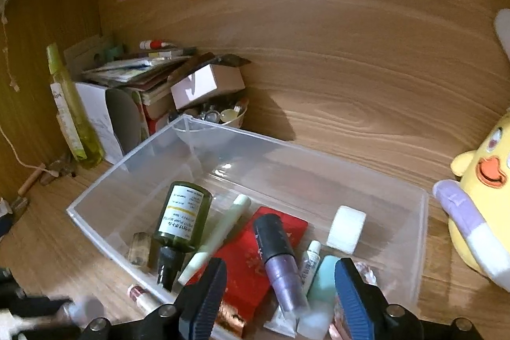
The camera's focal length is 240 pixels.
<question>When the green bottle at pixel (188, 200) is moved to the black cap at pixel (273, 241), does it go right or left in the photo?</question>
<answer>Right</answer>
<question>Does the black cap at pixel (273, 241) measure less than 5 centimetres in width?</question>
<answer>Yes</answer>
